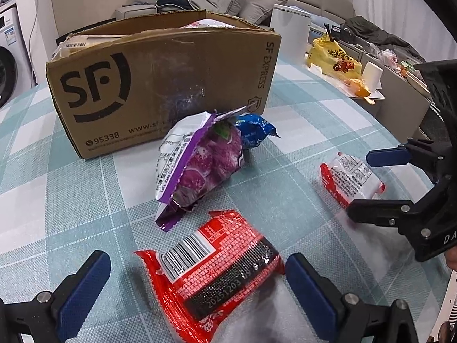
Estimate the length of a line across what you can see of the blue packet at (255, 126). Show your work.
Actual span ≈ 3.0 cm
Edges: (251, 113), (261, 143)
Span in pixels = sqrt((261 - 251)^2 + (143 - 113)^2) = 32 px
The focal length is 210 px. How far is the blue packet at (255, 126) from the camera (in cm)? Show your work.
Depth = focal length * actual span / span in pixels = 210 * 3.0 / 32 = 19.7 cm
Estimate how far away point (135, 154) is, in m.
0.220
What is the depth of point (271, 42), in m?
0.171
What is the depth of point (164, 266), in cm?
12.2
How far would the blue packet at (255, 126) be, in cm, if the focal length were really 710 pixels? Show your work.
Depth = focal length * actual span / span in pixels = 710 * 3.0 / 32 = 66.6 cm
